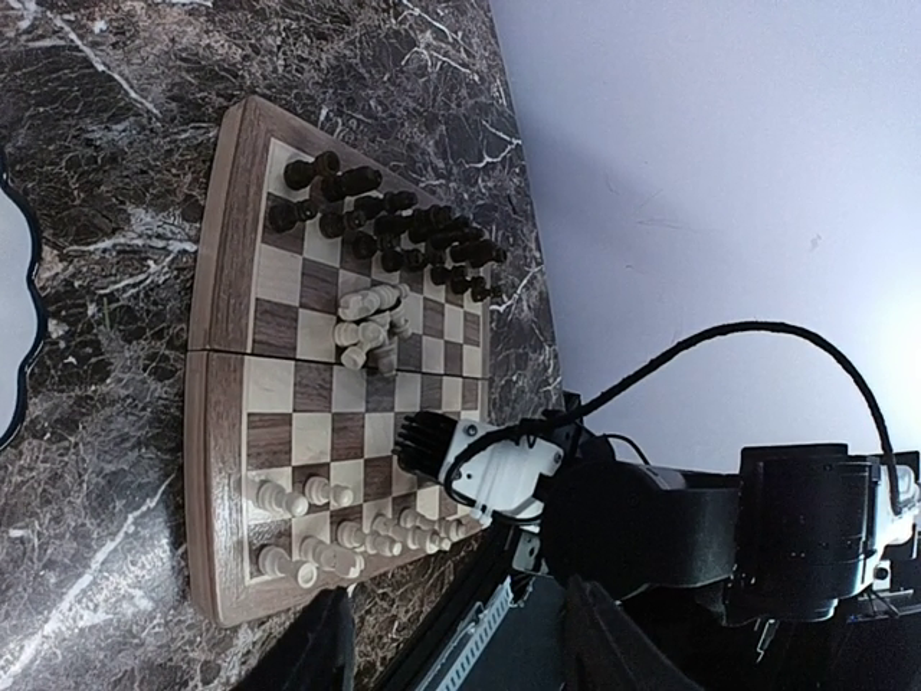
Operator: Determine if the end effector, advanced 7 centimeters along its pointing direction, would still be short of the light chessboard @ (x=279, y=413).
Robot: yep
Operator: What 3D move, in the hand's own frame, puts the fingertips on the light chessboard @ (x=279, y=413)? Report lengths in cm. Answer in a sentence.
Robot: The TCP reaches the light chessboard @ (x=279, y=413) after a tool-frame translation of 9 centimeters left, 5 centimeters down and 15 centimeters forward.
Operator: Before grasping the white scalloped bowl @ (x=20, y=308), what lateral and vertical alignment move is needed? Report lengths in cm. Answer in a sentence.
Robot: For a straight-on approach to the white scalloped bowl, shift the end effector 15 centimeters left and 5 centimeters up.
